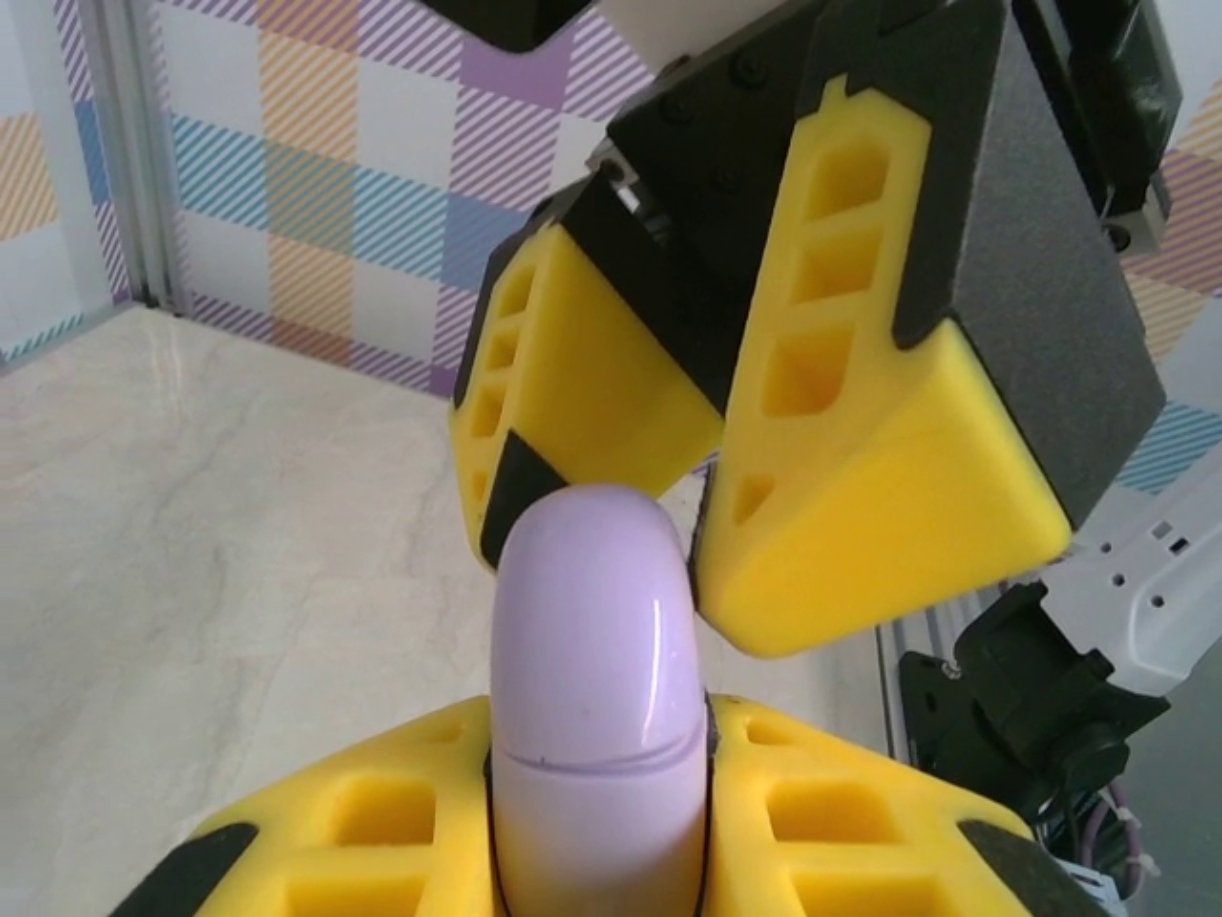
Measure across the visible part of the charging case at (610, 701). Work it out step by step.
Real span ≈ 1.9 cm
Opposite edges: (491, 701), (705, 701)
Span in the image = 705 - 491 = 214 px
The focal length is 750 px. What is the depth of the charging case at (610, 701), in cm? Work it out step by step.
Distance from the camera = focal length · real span / span in the image = 750 · 1.9 / 214 = 6.7 cm
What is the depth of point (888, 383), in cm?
7.2
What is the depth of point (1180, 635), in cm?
34.3
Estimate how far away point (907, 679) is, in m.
0.520
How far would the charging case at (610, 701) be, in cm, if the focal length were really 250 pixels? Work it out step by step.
Distance from the camera = focal length · real span / span in the image = 250 · 1.9 / 214 = 2.2 cm
